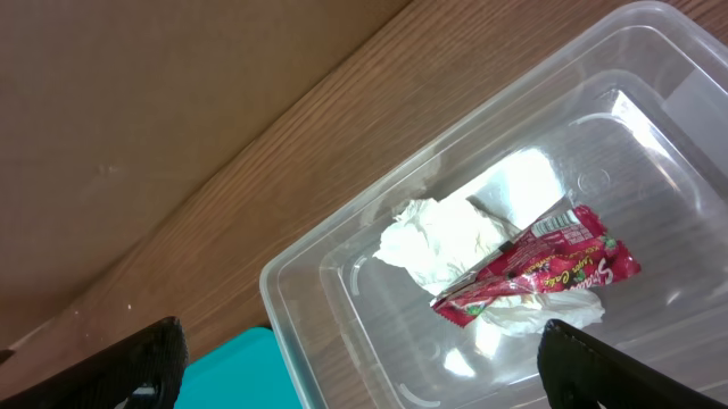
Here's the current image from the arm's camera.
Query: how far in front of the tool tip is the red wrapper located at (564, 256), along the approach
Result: Something like 14.0 centimeters.
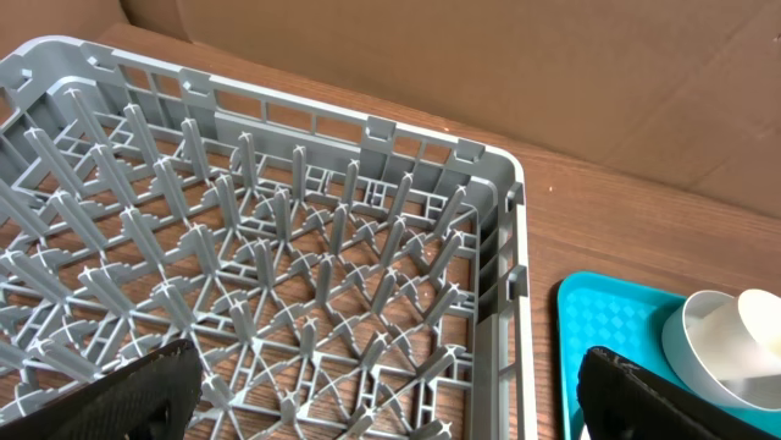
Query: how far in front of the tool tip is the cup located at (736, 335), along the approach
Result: Something like 21.3 centimeters.
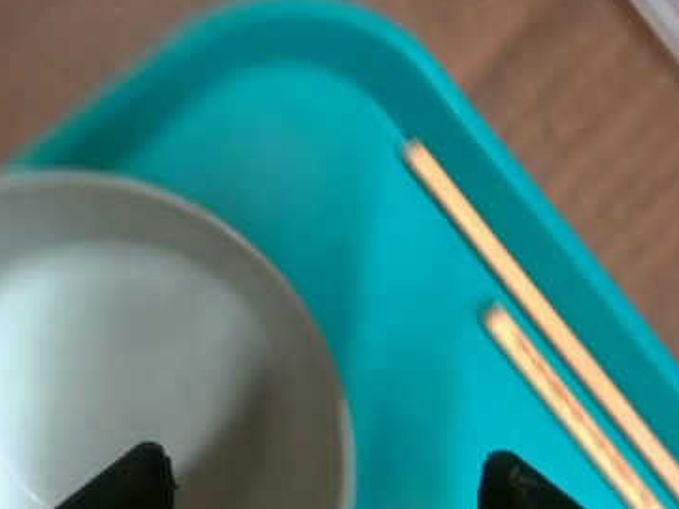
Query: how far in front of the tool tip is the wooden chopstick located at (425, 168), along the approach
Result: Something like 9.7 centimeters.
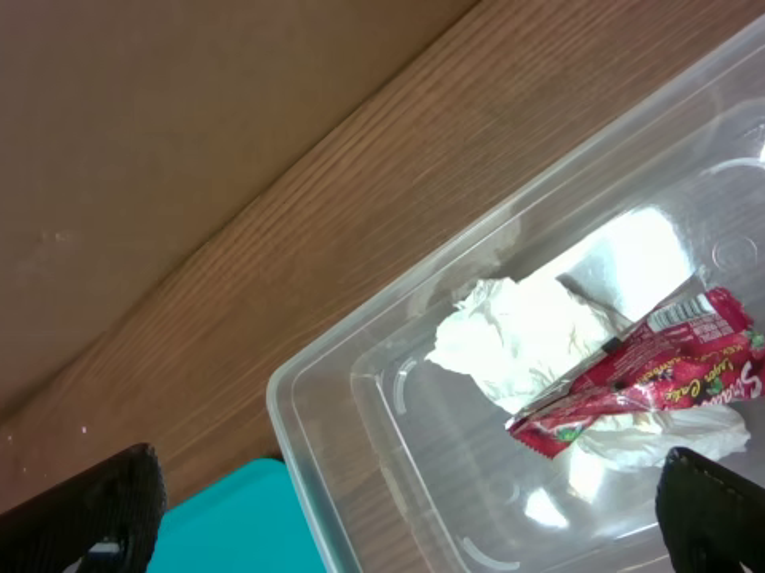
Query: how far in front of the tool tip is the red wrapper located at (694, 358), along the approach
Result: Something like 14.0 centimeters.
